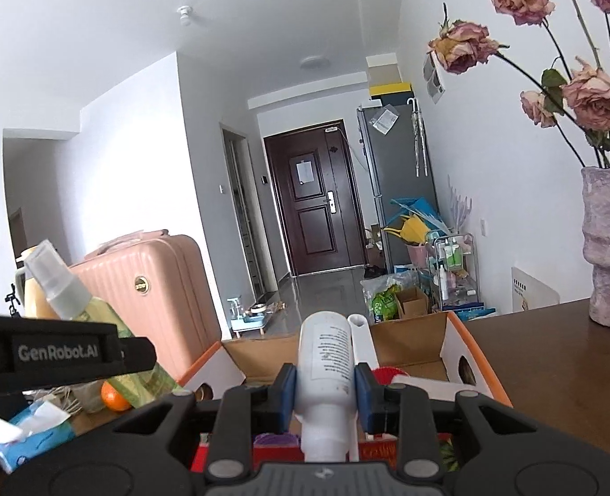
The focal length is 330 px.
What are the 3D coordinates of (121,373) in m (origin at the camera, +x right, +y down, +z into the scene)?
(-0.065, 0.041, 0.098)

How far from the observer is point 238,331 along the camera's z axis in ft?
9.598

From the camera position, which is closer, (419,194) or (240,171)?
(419,194)

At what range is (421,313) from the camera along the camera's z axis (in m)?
2.077

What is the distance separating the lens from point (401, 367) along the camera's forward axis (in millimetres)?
413

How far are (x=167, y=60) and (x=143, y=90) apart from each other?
1.176 ft

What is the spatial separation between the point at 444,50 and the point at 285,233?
15.335ft

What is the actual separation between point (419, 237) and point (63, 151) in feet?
12.582

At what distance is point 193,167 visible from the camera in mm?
2742

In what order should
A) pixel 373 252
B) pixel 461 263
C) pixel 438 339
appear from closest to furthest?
pixel 438 339, pixel 461 263, pixel 373 252

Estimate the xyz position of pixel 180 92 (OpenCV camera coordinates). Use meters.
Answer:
(-1.122, -1.422, 2.615)

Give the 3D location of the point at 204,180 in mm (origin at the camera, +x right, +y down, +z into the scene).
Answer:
(-923, -637, 2929)

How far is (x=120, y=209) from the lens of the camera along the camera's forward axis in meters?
2.877

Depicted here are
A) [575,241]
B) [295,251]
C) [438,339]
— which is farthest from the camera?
[295,251]

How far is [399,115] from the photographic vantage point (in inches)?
107.98

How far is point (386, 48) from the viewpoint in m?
3.056

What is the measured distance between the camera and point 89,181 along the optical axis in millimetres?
2918

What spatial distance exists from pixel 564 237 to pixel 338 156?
158.51 inches

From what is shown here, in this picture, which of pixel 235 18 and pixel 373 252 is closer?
pixel 235 18

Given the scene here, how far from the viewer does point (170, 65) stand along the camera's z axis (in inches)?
101.68

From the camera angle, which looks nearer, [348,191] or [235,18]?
[235,18]

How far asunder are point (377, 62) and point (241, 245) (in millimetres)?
2552

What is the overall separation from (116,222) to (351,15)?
2.939 metres
